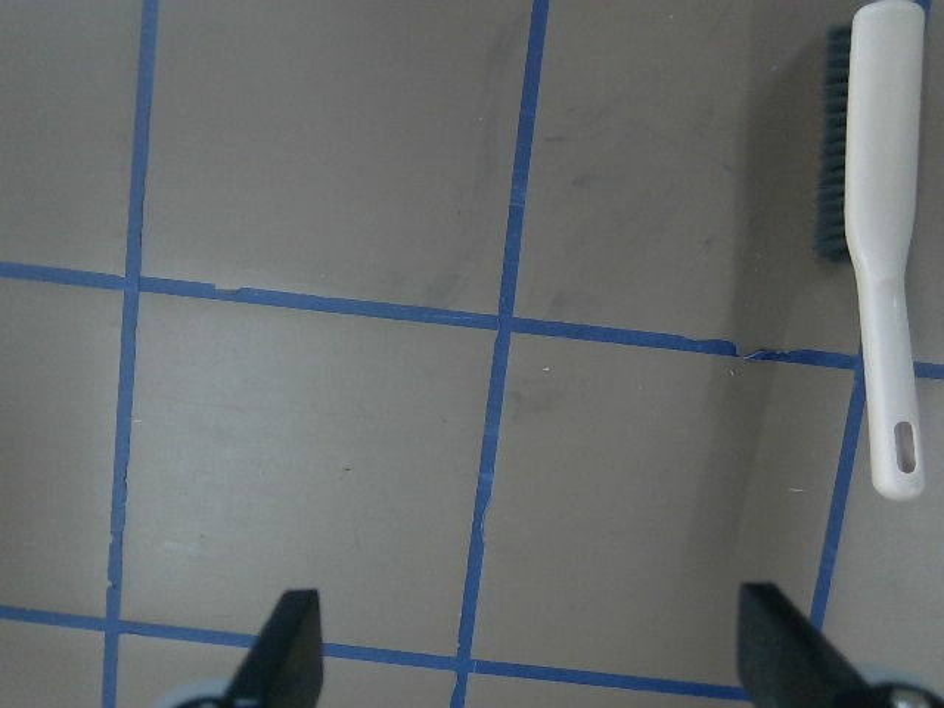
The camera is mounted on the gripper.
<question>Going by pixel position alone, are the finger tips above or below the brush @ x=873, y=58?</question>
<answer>Below.</answer>
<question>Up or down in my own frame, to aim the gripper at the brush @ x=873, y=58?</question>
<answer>Up.</answer>
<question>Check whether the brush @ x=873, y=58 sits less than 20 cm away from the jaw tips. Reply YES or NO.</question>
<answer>NO.</answer>
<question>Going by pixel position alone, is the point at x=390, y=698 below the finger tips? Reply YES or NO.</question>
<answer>YES.</answer>
